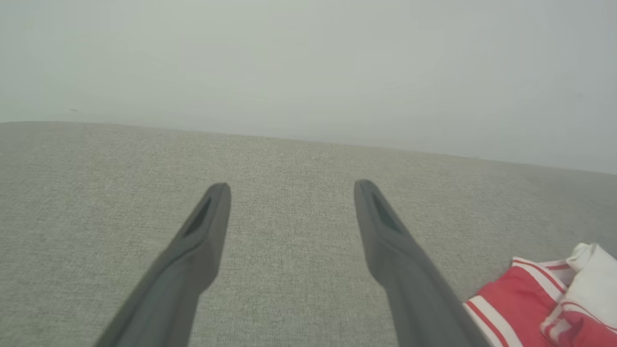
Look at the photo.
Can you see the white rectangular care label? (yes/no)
no

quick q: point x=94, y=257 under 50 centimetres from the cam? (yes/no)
yes

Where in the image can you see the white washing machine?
not in the image

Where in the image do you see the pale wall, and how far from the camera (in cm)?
x=309, y=44, 49.5 centimetres

